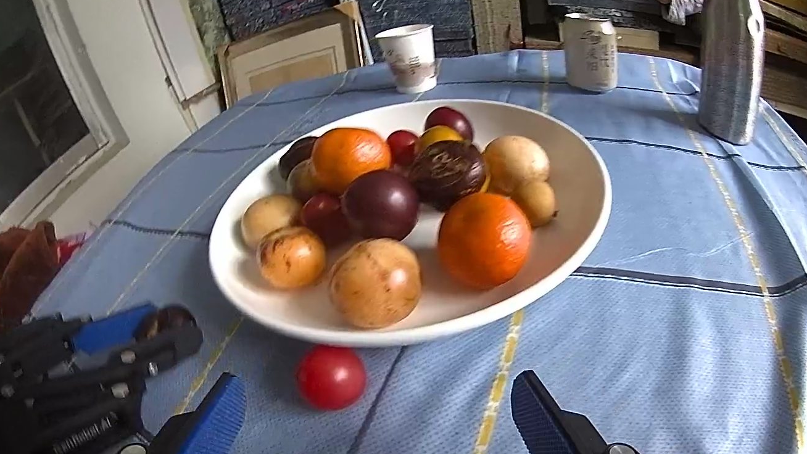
Is `depth(the small red round fruit at 331,375) - depth(the paper cup at 406,47)` positive or negative?
Answer:
negative
Suppose a person claims the small red round fruit at 331,375 is farther from the lens than the paper cup at 406,47. Is that person right or wrong?
Answer:
wrong
